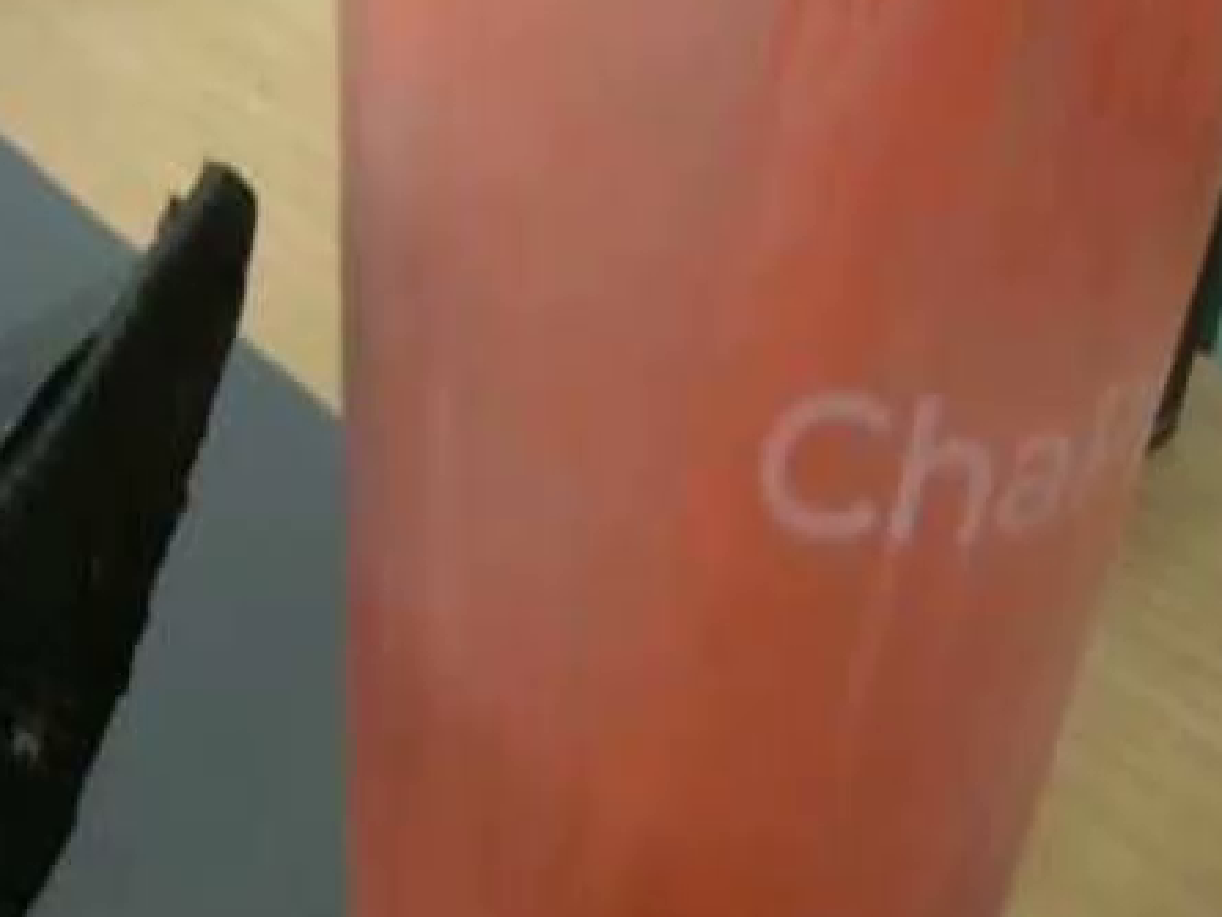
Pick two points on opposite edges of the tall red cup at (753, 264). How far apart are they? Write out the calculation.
True span: about 6.4 cm
Edge pixels: (347, 264), (1195, 264)
Apparent span = 1195 - 347 = 848 px
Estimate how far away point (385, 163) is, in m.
0.100
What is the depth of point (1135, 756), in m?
0.301
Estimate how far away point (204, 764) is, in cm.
24.7
